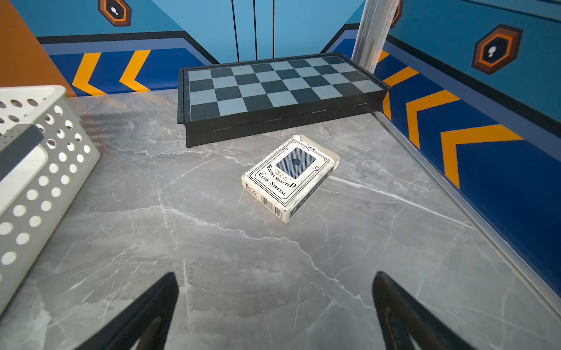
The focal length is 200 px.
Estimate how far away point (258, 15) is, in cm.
35.7
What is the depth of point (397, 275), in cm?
16.7
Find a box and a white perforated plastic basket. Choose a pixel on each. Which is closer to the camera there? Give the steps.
Box: at (289, 175), depth ≈ 21.4 cm
White perforated plastic basket: at (47, 112), depth ≈ 17.8 cm
Depths: 17.8 < 21.4
Closer: white perforated plastic basket
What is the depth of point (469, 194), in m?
0.251
